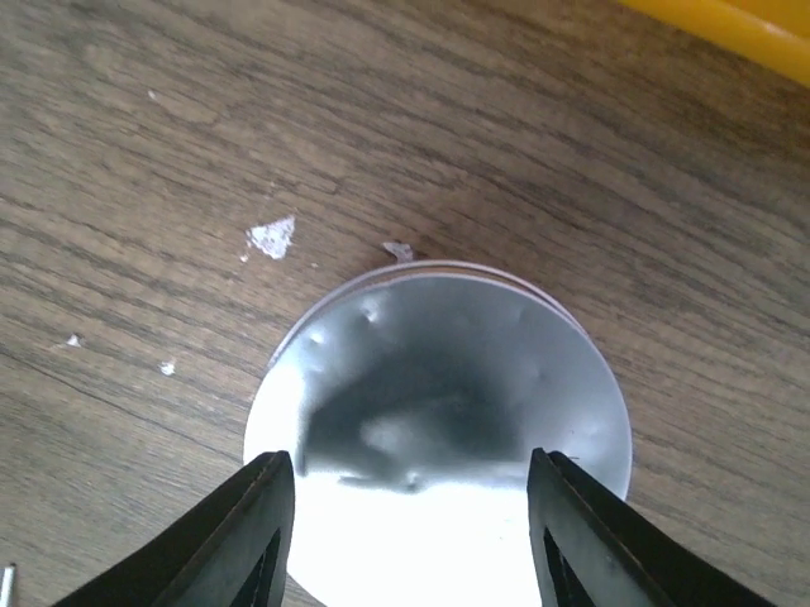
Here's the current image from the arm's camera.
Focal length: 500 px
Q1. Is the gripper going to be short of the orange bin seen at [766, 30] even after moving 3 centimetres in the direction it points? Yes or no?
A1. Yes.

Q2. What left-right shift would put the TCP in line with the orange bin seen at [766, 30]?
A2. 3.5 inches right.

